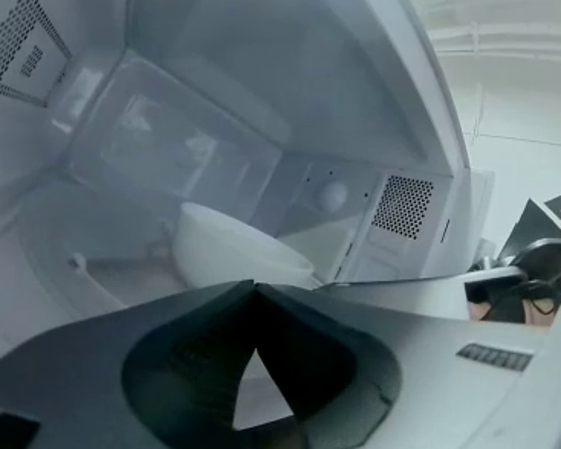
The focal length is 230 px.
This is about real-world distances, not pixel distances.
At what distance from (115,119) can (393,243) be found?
337 mm

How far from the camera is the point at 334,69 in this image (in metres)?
0.12

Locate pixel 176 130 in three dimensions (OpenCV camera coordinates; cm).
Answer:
(-14.1, -12.3, 27.3)

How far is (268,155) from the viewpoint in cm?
36.0

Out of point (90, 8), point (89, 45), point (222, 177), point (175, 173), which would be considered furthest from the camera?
point (222, 177)

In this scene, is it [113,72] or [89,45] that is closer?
[89,45]

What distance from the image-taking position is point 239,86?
0.21 m

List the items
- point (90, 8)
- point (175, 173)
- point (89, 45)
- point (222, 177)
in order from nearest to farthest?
1. point (90, 8)
2. point (89, 45)
3. point (175, 173)
4. point (222, 177)

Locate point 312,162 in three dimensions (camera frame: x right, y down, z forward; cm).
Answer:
(4.6, -8.4, 31.1)

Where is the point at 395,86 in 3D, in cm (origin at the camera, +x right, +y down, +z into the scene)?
(6.7, -7.4, 10.8)

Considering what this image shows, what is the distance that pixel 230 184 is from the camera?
0.35 m

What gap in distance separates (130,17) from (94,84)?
9.7 cm

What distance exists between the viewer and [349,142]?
0.22 m

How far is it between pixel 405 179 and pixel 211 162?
0.26 meters

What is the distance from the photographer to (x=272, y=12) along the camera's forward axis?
0.09 m

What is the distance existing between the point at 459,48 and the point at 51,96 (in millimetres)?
2532

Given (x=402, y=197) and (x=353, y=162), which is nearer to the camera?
(x=402, y=197)

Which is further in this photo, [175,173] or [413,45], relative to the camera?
[175,173]

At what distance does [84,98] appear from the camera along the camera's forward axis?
0.564ft

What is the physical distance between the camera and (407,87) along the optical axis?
105 millimetres

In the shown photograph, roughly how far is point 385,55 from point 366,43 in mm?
12

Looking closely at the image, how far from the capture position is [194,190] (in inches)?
12.71

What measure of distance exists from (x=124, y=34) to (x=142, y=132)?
0.13 meters
